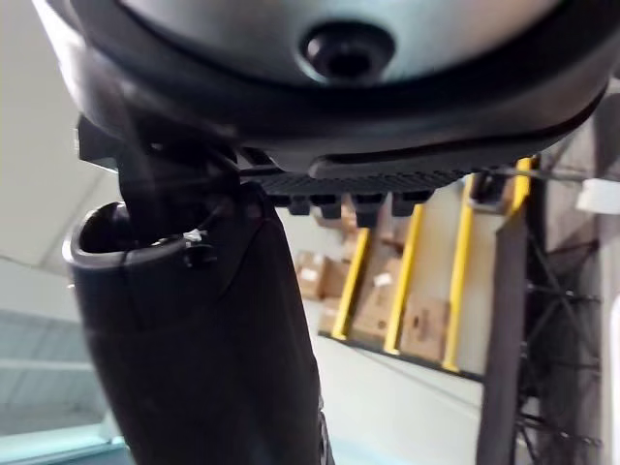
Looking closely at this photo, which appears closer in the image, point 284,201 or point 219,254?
point 219,254

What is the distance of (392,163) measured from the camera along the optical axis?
0.067 metres

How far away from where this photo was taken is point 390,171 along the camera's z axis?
72 mm

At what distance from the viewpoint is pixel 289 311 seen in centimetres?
7.7

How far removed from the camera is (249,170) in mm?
74

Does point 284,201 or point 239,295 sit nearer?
point 239,295

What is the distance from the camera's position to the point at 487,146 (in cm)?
6.1

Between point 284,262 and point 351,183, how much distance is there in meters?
0.029

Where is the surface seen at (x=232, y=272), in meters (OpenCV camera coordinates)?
(-0.018, 0.008, 0.064)

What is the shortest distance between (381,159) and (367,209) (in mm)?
37

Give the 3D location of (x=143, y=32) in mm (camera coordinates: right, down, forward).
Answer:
(-27, -32, 45)

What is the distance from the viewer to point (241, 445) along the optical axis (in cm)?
7.3

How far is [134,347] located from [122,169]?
0.037m

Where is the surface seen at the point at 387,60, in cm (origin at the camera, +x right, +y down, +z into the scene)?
(1.2, -2.9, 4.9)

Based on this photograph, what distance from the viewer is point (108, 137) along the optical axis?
6.2 centimetres

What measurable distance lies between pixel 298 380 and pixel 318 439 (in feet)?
0.091

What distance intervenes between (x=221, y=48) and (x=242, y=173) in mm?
31

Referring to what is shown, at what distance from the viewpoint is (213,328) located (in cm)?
6.3

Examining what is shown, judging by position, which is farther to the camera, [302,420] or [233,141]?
[302,420]

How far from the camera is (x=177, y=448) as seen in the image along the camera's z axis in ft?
0.229

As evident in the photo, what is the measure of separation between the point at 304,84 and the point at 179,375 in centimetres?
6.4
